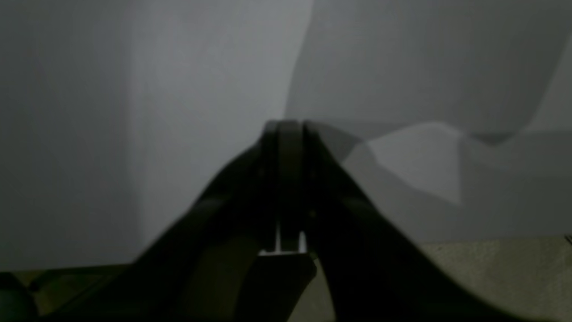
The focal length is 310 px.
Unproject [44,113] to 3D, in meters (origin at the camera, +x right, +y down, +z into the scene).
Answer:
(-0.123, -0.024, 0.157)

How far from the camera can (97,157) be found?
158mm

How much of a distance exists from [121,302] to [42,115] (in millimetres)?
150

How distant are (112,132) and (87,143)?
1.7 centimetres

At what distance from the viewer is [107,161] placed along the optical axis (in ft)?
0.515

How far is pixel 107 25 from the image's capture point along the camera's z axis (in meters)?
0.135

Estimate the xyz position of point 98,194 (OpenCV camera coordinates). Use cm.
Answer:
(-9.9, 1.8, 16.4)

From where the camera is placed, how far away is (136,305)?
5.2 centimetres

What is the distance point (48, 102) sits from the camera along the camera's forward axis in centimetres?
15.5

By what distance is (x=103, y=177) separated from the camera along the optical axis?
0.160 m

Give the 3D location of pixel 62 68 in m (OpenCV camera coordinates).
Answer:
(-0.108, -0.045, 0.148)

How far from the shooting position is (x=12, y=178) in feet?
0.557

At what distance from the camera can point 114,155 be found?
0.508 feet

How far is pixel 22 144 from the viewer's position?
165 mm

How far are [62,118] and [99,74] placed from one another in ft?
0.112

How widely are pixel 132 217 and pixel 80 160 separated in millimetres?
40
